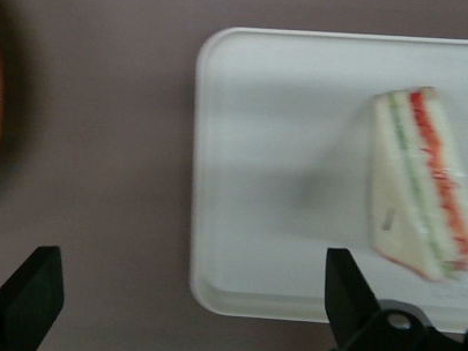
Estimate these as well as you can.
With pixel x increasing to the right, is the image centre's x minus the sandwich's x-coordinate negative or positive?
Answer: negative
From the viewpoint of someone looking out from the camera, is the sandwich on their left or right?
Answer: right
